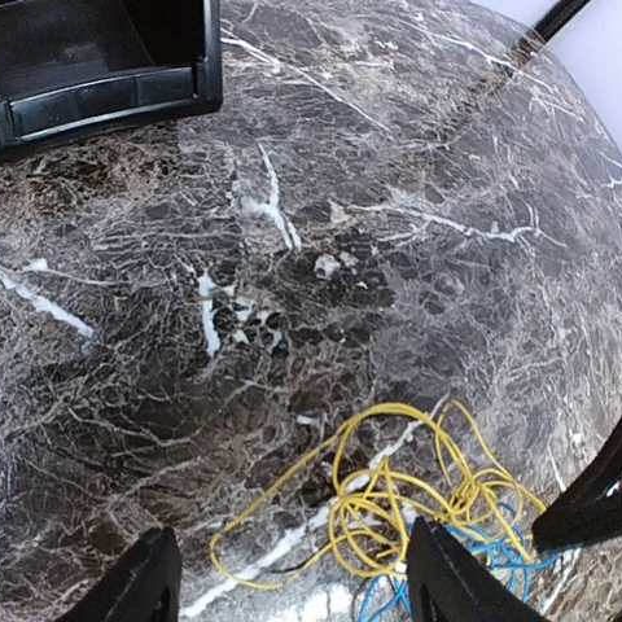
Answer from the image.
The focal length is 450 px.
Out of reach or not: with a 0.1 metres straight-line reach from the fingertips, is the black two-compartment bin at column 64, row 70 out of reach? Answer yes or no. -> yes
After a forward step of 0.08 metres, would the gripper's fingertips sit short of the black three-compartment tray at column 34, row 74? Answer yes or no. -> yes
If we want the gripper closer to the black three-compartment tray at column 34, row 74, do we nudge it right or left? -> left
